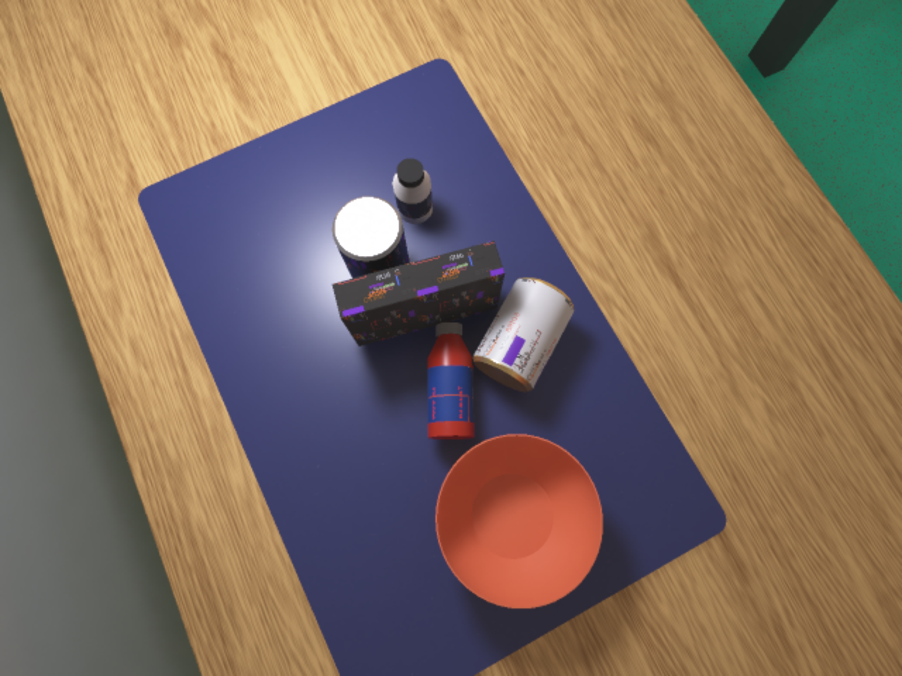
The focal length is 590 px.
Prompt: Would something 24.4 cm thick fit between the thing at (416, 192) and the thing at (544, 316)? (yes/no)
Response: No

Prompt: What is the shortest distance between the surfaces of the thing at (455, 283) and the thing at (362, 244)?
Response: Around 1.8 cm

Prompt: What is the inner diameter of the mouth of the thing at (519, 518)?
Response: Around 16.2 cm

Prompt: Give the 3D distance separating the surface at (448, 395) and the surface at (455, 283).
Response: Around 12.2 cm

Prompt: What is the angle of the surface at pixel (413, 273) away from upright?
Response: Around 90°

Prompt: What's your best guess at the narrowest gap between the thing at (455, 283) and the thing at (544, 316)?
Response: Around 0.7 cm

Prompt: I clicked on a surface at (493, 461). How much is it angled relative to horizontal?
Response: Around 46°

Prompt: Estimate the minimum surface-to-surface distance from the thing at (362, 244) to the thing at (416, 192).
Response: Around 2.9 cm

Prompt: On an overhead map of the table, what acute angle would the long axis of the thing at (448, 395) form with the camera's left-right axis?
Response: Around 89°

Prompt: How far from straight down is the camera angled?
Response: Around 14°

